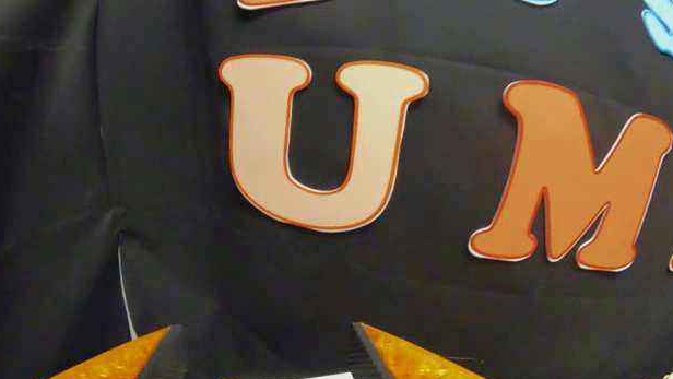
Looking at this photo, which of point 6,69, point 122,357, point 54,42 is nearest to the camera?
point 122,357

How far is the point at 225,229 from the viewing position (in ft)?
1.94

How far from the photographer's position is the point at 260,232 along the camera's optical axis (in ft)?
1.86

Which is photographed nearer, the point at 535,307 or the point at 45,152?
the point at 45,152

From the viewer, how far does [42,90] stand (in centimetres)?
40.3

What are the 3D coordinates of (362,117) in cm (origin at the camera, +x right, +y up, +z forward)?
(3.8, 11.2, 47.3)

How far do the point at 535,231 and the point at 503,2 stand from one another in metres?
0.38

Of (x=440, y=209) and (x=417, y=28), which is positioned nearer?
(x=417, y=28)

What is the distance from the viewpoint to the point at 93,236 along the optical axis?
559mm

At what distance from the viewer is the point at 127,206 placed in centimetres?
58.7

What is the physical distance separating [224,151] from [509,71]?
0.46 metres

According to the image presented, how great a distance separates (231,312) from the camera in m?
0.67

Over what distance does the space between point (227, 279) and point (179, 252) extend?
0.11m

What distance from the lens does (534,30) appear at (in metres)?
0.40

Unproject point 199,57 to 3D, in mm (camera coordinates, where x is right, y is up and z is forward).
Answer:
(-215, 247, 499)

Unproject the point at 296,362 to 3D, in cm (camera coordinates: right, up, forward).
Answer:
(-6.7, -41.0, 64.6)

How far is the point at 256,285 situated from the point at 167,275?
0.687ft

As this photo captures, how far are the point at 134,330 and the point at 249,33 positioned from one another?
79.2 cm

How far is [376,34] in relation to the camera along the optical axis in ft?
1.45

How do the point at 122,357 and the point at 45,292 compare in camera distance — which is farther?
the point at 45,292

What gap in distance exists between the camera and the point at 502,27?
0.41m

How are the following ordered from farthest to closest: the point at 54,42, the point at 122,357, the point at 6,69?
the point at 54,42
the point at 6,69
the point at 122,357

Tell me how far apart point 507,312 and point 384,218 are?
29.7 cm
